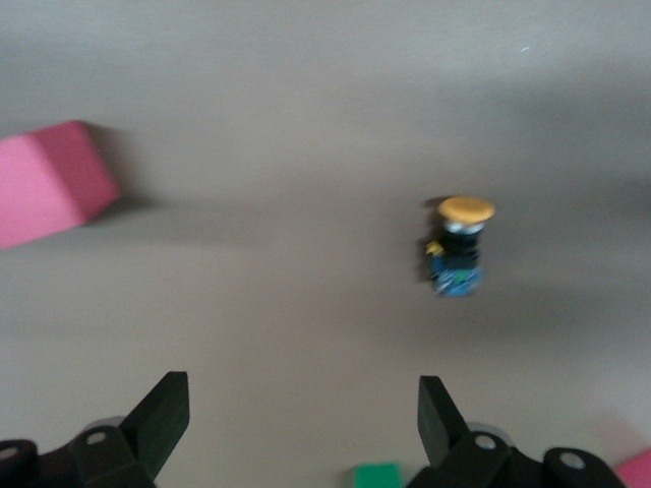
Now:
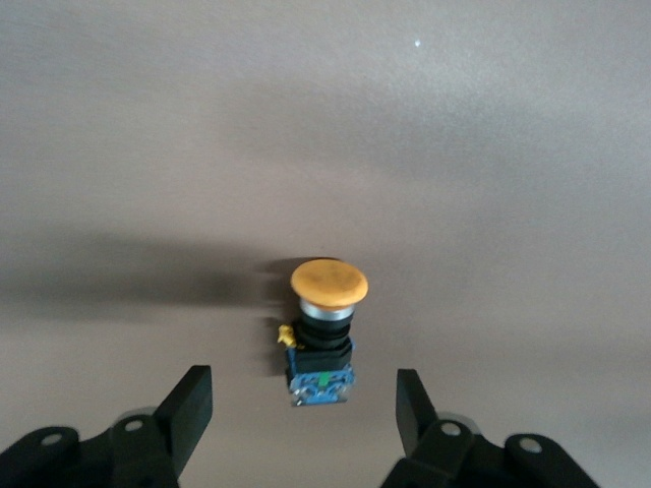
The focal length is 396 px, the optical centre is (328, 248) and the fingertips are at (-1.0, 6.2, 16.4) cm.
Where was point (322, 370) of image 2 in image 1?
[458, 271]
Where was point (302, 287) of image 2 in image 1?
[449, 211]
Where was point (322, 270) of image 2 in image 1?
[460, 202]
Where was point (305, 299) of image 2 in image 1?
[451, 219]
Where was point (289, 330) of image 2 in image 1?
[436, 244]
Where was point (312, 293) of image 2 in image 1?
[456, 214]
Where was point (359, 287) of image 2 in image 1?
[486, 210]
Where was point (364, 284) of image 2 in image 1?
[490, 208]
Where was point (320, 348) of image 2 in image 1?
[459, 253]
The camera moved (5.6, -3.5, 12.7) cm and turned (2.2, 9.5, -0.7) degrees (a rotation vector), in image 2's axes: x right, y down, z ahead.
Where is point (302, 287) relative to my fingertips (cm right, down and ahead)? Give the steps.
Same point in image 1: (449, 211)
Lens distortion: small
Without the rotation = (449, 211) rotated by (-2.2, -9.5, 0.7) degrees = (380, 228)
Parallax in x = 380 - 302 = 78 px
Pixels from centre = 380 - 328 = 52 px
Depth = (focal length * move right - pixels from centre * move ahead) / parallax = (396 * 5.6 - 52 * 12.7) / 78 = (2217.6 - 660.4) / 78 = 1557.2 / 78 = 20.0 cm
Right of the camera = (x - centre x) * depth / focal length = (302 - 328) * 20.0 / 396 = -1.3 cm
Down from the camera = (y - centre y) * depth / focal length = (287 - 248) * 20.0 / 396 = 2.0 cm
From the fingertips = (right, down, depth) - fingertips = (-1.3, 2.0, 20.0) - (-1.0, 6.2, 16.4) = (-0.3, -4.2, 3.6) cm
Between the fingers? no
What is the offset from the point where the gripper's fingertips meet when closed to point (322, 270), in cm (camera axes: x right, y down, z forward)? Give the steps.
Same point in image 1: (460, 202)
Lens distortion: small
Without the rotation = (460, 202) rotated by (-2.2, -9.5, 0.7) degrees = (390, 220)
Parallax in x = 390 - 322 = 68 px
Pixels from centre = 390 - 328 = 62 px
Depth = (focal length * move right - pixels from centre * move ahead) / parallax = (396 * 5.6 - 62 * 12.7) / 68 = (2217.6 - 787.4) / 68 = 1430.2 / 68 = 21.0 cm
Right of the camera = (x - centre x) * depth / focal length = (322 - 328) * 21.0 / 396 = -0.3 cm
Down from the camera = (y - centre y) * depth / focal length = (270 - 248) * 21.0 / 396 = 1.2 cm
From the fingertips = (right, down, depth) - fingertips = (-0.3, 1.2, 21.0) - (-1.0, 6.2, 16.4) = (0.7, -5.0, 4.6) cm
Between the fingers? no
